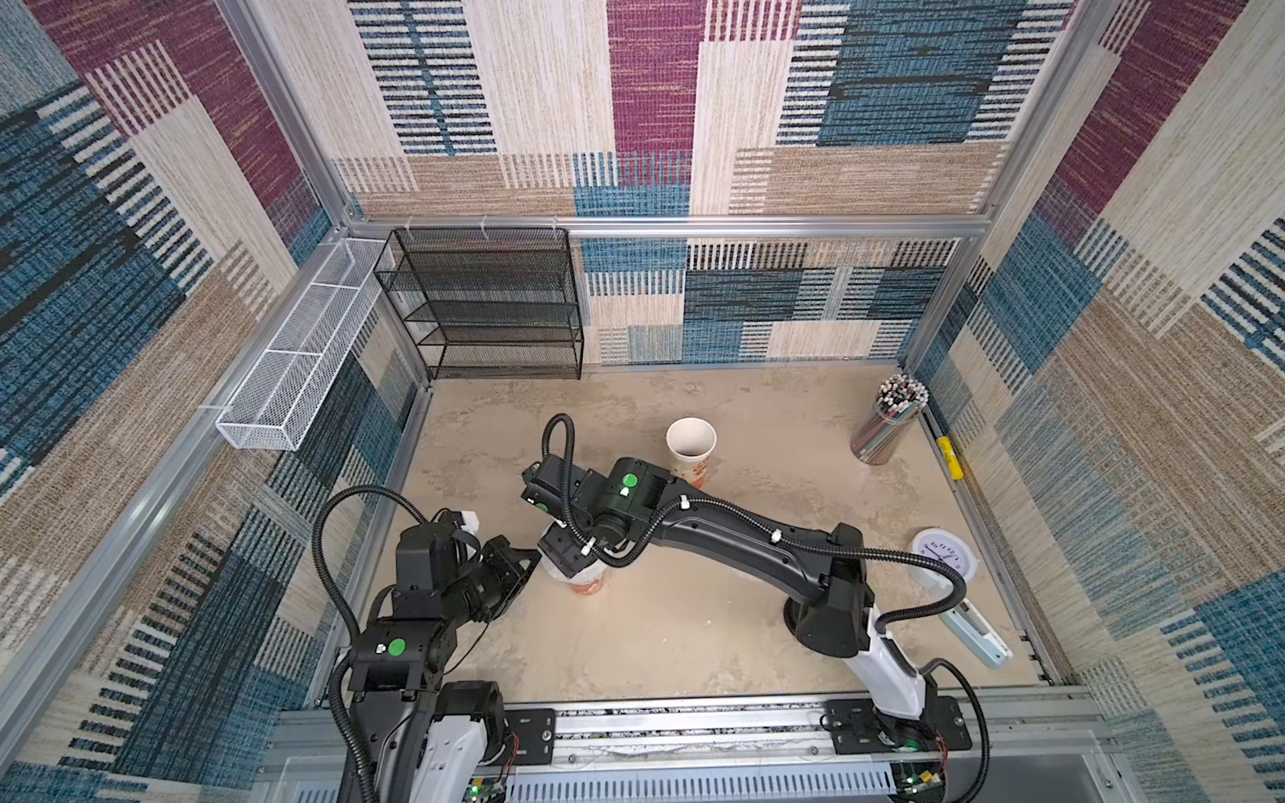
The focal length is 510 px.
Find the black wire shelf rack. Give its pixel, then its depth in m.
(477, 302), 1.125 m
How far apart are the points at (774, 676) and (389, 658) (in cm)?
58.0
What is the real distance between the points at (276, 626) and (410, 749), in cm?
47.5
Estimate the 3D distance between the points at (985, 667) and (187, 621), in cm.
112.7
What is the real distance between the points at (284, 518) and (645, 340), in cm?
78.2
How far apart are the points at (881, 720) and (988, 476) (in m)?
0.569
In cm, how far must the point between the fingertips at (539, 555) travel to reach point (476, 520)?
10.4
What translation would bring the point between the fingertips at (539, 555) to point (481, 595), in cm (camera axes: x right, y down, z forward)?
-4.1, 1.2, -13.1
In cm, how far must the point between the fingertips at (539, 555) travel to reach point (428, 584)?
21.9
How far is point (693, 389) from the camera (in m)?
1.193
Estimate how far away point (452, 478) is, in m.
1.049
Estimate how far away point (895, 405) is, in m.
0.920
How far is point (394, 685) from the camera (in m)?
0.469
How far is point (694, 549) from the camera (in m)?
0.523
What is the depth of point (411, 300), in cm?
110.8
